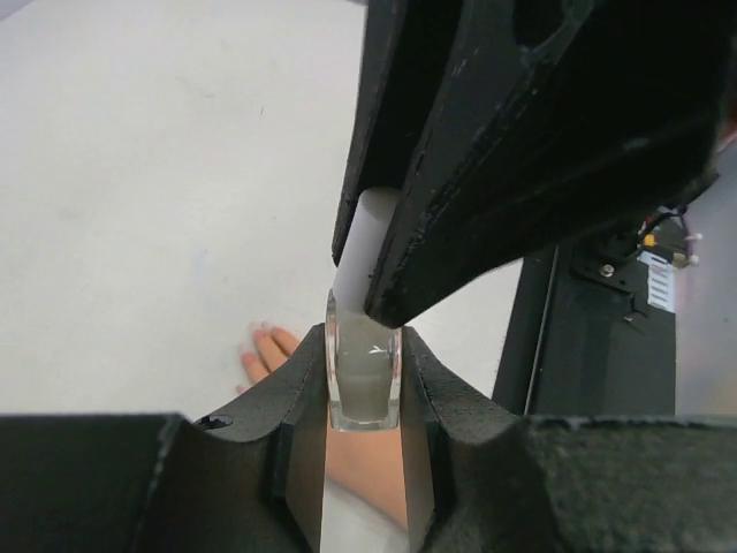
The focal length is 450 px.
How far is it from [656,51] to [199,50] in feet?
2.097

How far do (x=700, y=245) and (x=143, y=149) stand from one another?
64.5 centimetres

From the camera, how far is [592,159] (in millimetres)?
82

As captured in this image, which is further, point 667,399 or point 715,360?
point 715,360

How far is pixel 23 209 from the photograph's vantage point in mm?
433

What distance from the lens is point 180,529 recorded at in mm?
36

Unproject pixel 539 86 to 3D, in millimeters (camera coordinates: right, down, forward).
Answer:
(25, -29, 66)

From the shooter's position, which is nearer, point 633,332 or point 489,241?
point 489,241

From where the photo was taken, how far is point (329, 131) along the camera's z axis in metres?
0.541

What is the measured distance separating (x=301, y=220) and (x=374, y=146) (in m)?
0.380

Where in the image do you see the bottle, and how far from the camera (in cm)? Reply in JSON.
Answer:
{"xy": [365, 386], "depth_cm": 12.3}

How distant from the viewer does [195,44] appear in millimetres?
587

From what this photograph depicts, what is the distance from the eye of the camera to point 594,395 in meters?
0.412

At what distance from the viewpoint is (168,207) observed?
1.496ft

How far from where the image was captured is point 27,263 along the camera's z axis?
0.406 metres

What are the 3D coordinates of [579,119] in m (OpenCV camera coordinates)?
(0.035, -0.027, 0.075)

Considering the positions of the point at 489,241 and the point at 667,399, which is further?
the point at 667,399

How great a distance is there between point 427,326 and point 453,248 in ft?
1.111
